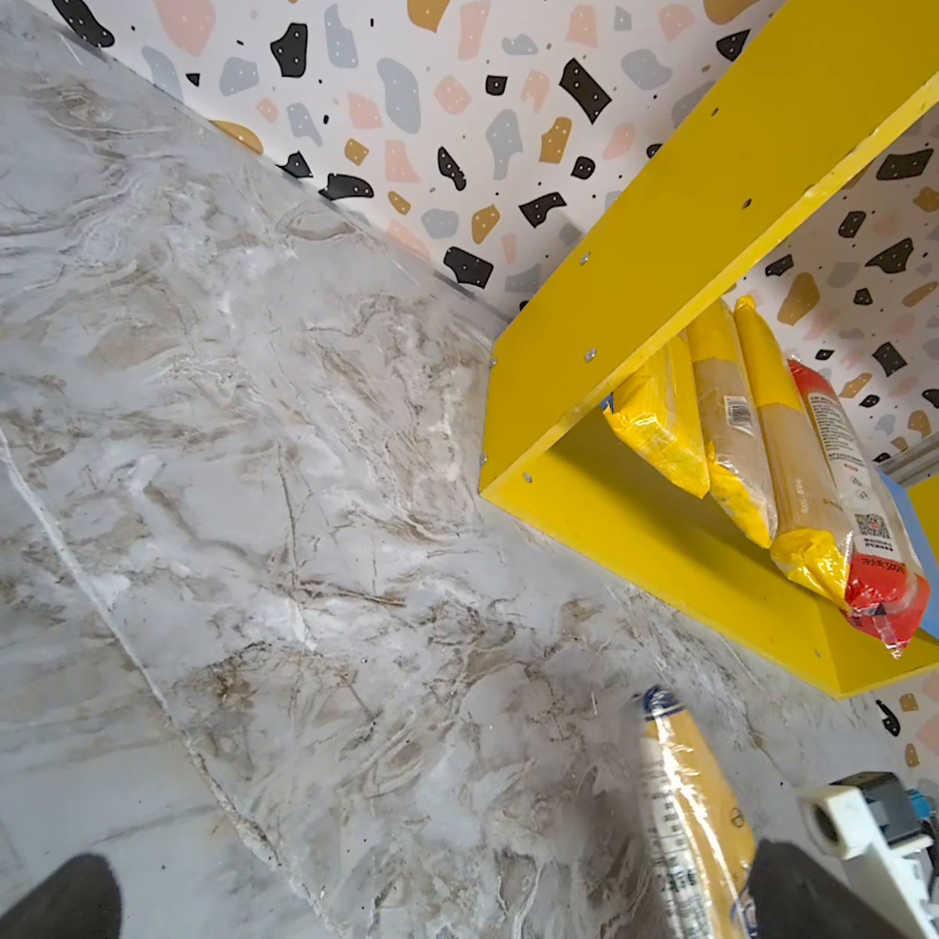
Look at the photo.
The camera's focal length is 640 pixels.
Lateral shift needed to align the end effector with the yellow spaghetti pack at [649, 409] (inches)?
Answer:
5.6 in to the right.
How much more forward travel do the fingers need to be level with the yellow spaghetti pack at [649, 409] (inches)?
Answer:
13.5 in or so.
